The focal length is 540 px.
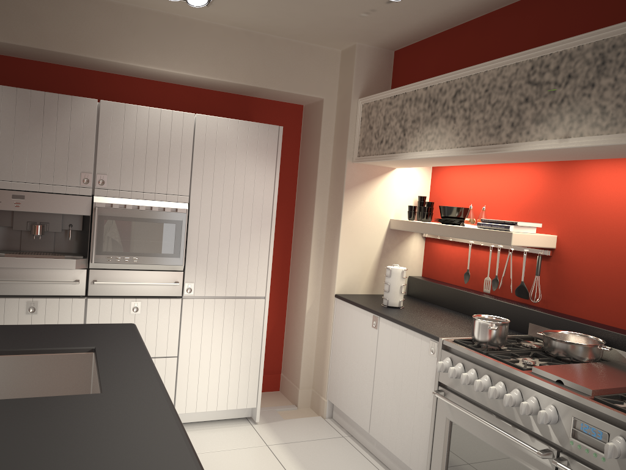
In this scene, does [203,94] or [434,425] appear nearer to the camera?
[434,425]

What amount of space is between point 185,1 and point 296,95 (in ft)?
3.80

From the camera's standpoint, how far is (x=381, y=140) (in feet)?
13.0

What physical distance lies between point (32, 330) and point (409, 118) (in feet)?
8.43

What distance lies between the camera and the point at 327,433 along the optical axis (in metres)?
4.10

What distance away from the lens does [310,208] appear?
460cm

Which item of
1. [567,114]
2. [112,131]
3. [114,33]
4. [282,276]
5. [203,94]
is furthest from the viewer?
[282,276]

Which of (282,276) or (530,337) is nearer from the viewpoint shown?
(530,337)

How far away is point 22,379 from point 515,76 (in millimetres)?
2694

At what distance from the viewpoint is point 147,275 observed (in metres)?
3.71

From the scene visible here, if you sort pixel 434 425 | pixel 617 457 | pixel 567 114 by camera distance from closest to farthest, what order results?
1. pixel 617 457
2. pixel 567 114
3. pixel 434 425

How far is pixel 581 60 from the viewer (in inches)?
96.0

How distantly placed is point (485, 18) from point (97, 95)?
2.86 metres

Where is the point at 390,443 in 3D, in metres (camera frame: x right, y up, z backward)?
(0.50, -1.38, -3.53)

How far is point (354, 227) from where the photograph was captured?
4382 mm

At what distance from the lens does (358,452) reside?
3824 millimetres

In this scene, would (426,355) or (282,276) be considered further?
(282,276)

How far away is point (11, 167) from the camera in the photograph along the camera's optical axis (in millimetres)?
3327

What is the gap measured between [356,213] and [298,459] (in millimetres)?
1885

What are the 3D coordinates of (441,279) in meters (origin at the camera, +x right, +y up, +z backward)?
(1.05, -0.39, -4.44)

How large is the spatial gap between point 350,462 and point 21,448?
2675 millimetres

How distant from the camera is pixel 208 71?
4070 mm

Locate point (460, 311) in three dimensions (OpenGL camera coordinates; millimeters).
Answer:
(1086, -586, -4005)
